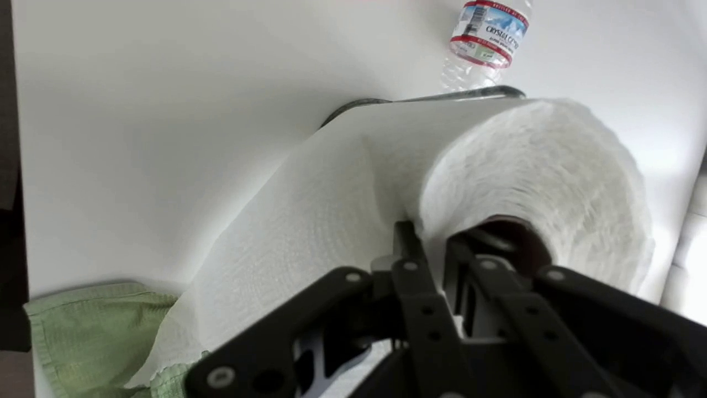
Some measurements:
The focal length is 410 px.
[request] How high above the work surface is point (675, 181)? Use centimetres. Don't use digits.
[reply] Six centimetres.
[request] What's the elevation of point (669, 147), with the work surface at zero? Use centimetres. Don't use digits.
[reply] Six centimetres.
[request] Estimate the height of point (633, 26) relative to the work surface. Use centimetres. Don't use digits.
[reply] Six centimetres.
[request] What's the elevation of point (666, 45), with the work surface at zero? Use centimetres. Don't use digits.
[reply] Six centimetres.
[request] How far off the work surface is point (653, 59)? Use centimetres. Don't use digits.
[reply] Six centimetres.
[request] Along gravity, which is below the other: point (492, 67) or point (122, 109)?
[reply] Point (122, 109).
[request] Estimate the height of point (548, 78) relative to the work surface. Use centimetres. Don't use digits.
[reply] Five centimetres.
